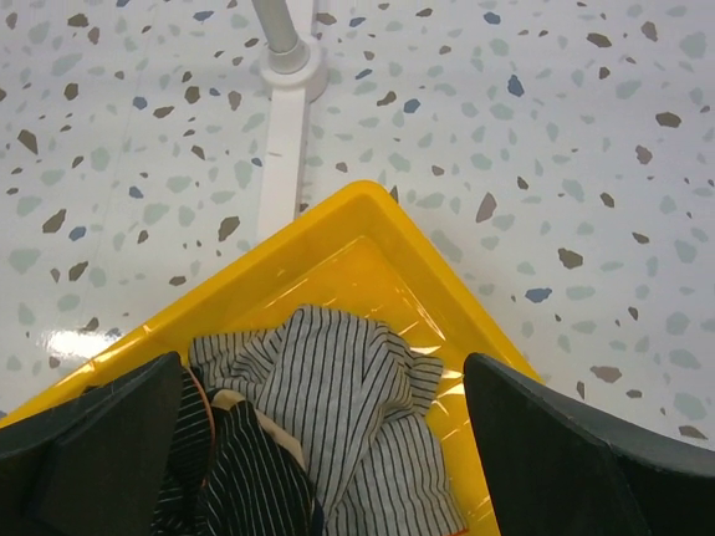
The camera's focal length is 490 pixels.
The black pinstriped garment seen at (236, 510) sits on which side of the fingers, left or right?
Left, as far as I can tell.
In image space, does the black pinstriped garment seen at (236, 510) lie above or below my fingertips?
The black pinstriped garment seen at (236, 510) appears below the fingertips in the photo.
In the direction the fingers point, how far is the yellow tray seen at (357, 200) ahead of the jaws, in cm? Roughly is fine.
19 centimeters along the approach axis.
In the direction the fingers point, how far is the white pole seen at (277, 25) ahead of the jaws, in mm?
It's 318 millimeters.
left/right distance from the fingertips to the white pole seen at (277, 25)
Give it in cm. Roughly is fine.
Roughly 4 centimeters left.
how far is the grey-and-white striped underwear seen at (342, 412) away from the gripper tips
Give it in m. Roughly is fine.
The fingertips are 0.15 meters from the grey-and-white striped underwear seen at (342, 412).
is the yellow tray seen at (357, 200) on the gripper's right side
yes
